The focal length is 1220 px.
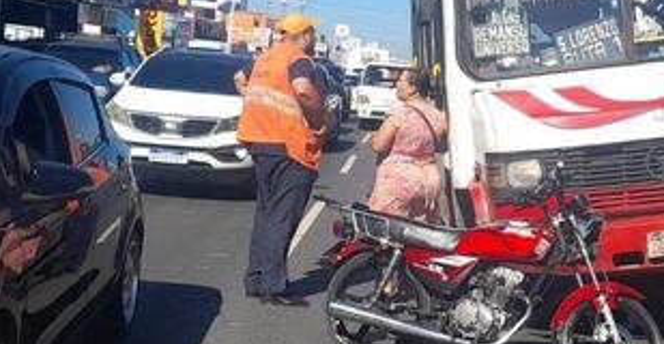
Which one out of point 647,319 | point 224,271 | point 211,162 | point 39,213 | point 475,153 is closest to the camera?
point 39,213

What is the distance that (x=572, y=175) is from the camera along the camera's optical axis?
22.6ft

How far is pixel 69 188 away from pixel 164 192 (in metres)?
9.74

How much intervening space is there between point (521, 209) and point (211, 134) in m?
7.30

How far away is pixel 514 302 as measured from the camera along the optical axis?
6.20m

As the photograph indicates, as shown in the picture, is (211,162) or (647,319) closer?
(647,319)

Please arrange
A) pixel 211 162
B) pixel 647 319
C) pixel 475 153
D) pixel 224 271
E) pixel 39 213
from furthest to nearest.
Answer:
1. pixel 211 162
2. pixel 224 271
3. pixel 475 153
4. pixel 647 319
5. pixel 39 213

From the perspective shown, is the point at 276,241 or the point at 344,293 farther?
the point at 276,241

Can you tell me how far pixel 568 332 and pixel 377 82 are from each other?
27578 mm

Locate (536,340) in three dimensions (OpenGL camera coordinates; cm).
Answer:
(125, -104, -744)

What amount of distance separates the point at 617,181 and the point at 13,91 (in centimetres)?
336

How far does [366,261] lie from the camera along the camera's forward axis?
6.62 m

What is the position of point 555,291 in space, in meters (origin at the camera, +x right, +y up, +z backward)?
(1.55, -0.83, -8.40)

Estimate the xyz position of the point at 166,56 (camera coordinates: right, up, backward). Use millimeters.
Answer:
(-2026, 1425, -15529)

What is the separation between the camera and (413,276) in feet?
21.1

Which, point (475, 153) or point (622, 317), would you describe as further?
point (475, 153)

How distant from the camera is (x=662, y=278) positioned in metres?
9.64

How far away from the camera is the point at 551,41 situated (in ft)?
24.9

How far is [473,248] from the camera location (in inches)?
242

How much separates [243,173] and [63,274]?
8560 mm

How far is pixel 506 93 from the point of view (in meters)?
7.30

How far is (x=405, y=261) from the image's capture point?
21.1 ft

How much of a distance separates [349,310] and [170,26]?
214ft
